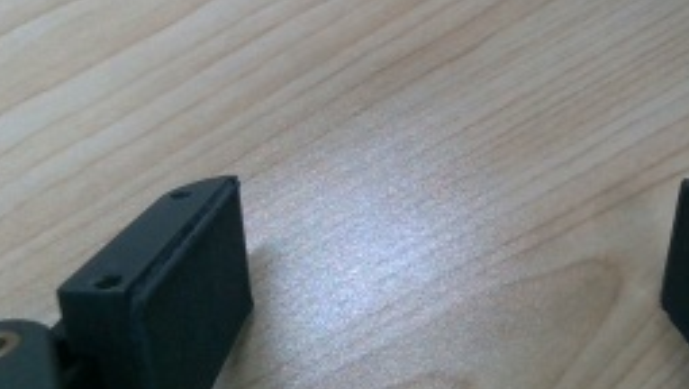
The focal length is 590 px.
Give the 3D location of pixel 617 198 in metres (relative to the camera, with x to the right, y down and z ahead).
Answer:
(0.054, 0.001, 0.111)

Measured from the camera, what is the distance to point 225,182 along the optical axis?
0.307ft

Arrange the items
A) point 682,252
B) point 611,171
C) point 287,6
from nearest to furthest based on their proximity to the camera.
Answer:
1. point 682,252
2. point 611,171
3. point 287,6

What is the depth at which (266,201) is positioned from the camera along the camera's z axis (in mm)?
116

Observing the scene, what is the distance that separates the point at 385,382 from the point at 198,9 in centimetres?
9.2

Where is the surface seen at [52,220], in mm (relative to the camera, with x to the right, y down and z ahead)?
(-54, 5, 117)

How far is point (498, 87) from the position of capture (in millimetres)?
124

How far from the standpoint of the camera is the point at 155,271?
0.07m

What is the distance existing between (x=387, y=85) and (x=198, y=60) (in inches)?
1.60

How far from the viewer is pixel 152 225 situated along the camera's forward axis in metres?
0.08

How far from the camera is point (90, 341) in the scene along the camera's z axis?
2.74 inches

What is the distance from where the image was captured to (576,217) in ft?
0.36

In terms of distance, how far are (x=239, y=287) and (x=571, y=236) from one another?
62 mm

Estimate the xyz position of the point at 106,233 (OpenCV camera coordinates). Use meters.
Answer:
(-0.043, 0.007, 0.115)

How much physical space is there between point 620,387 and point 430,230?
0.04 metres

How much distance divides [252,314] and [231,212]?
0.02m

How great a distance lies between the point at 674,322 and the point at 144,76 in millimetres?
116

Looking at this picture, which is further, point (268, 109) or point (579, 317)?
point (268, 109)

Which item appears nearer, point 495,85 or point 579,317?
point 579,317

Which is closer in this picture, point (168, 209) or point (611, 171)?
point (168, 209)

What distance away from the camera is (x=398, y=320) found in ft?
0.34

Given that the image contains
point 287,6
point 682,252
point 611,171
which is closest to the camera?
point 682,252

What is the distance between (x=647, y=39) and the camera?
0.13m
